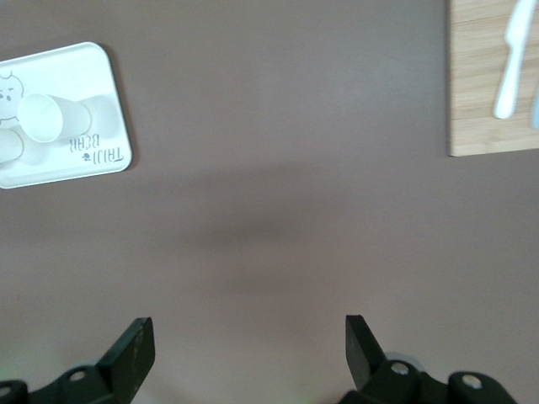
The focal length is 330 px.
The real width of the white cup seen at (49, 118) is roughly 7 centimeters.
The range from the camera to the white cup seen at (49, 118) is 53 centimeters.
